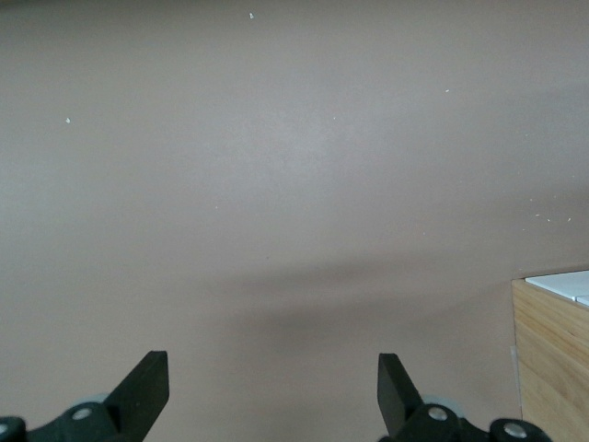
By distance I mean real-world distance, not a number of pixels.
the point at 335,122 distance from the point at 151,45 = 29.3cm
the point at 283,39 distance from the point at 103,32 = 26.6cm
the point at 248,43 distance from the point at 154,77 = 14.7cm
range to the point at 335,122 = 52.0cm
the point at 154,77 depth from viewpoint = 52.3cm
